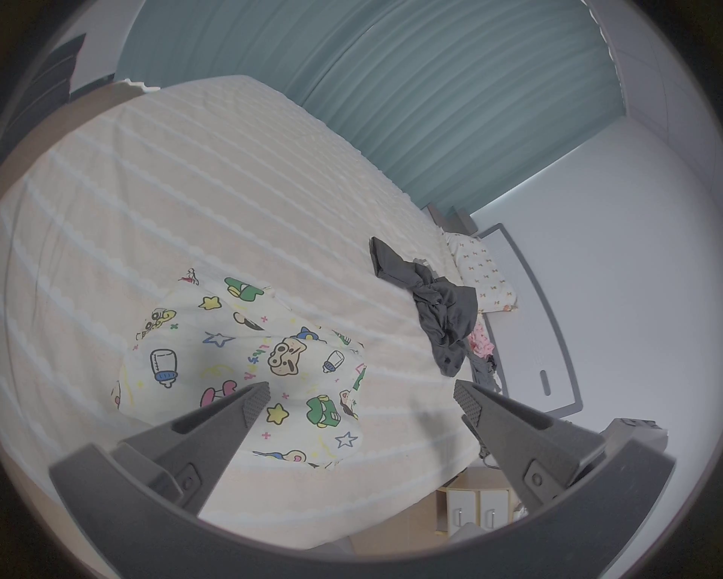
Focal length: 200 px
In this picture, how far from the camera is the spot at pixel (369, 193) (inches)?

about 29.7 in

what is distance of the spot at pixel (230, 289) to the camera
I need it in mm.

about 209 mm

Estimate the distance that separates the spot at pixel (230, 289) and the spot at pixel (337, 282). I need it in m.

about 0.223 m

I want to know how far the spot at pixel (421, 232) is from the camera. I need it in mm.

about 1017 mm

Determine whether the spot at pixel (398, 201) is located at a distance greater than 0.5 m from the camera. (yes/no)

yes

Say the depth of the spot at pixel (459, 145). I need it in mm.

about 1154 mm

